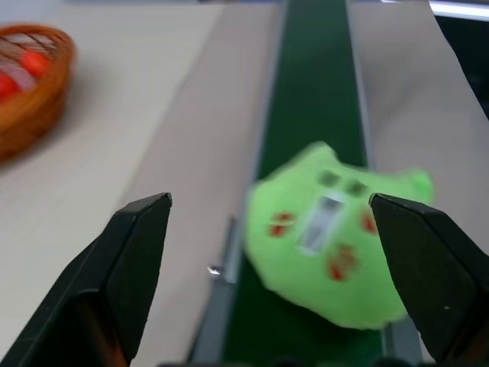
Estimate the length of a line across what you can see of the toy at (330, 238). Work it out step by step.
Real size: about 7.7 cm
Endpoints: (314, 312), (348, 165)
Size in pixels = sqrt((348 - 314)^2 + (312 - 165)^2) = 151 px
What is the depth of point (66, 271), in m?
0.063
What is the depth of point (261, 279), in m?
0.174
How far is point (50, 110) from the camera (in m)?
0.335
